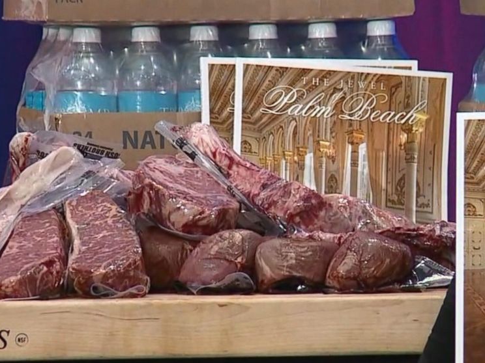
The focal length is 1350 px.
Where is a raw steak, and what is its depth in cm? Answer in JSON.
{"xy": [304, 198], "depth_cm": 124.9}
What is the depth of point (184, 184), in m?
1.261
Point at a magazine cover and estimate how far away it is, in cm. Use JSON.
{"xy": [349, 131], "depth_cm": 142.1}
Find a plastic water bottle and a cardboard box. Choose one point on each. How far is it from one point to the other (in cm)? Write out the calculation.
Plastic water bottle: at (193, 66), depth: about 155.6 cm
Cardboard box: at (115, 130), depth: about 145.4 cm
Gap in the image plane: about 11.7 cm
Depth gap = 155.6 - 145.4 = 10.2 cm
Straight-line distance = sqrt(gap in the image plane^2 + depth gap^2) = sqrt(11.7^2 + 10.2^2) = 15.5 cm
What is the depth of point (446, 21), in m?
1.780
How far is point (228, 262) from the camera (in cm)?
118.3
